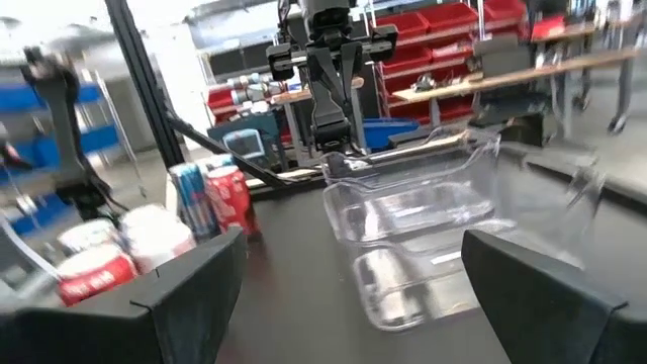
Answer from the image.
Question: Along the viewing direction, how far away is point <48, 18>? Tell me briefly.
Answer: The camera is separated from point <48, 18> by 3.263 m.

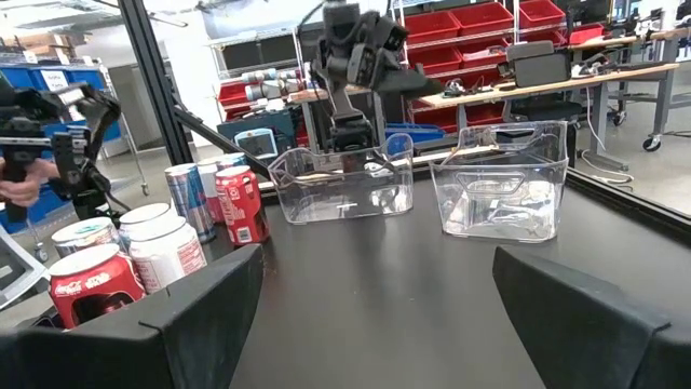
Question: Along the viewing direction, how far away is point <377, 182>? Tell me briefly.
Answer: The camera is separated from point <377, 182> by 0.597 m.

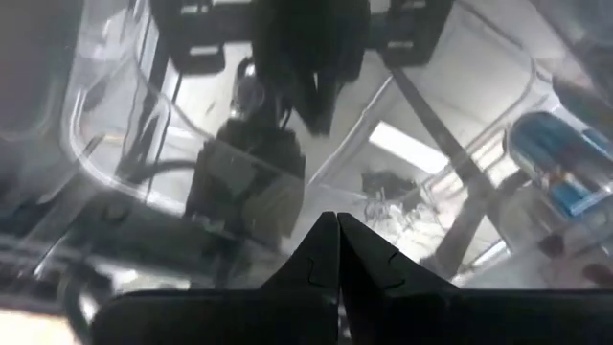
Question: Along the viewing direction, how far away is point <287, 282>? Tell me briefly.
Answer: The camera is separated from point <287, 282> by 0.061 m.

